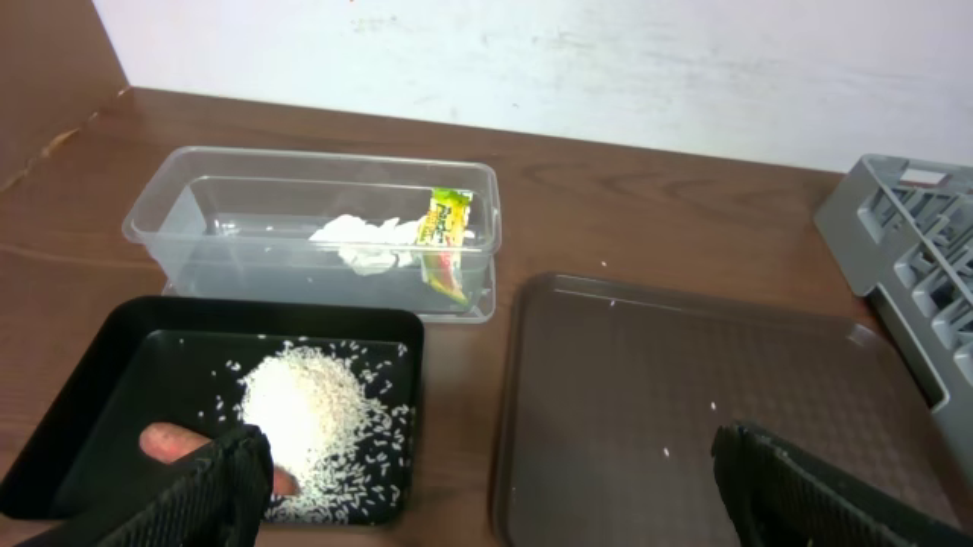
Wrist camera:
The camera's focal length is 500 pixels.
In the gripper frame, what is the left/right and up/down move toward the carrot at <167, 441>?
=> 0.249 m to the left; 0.210 m down
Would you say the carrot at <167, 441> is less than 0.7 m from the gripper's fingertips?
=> yes
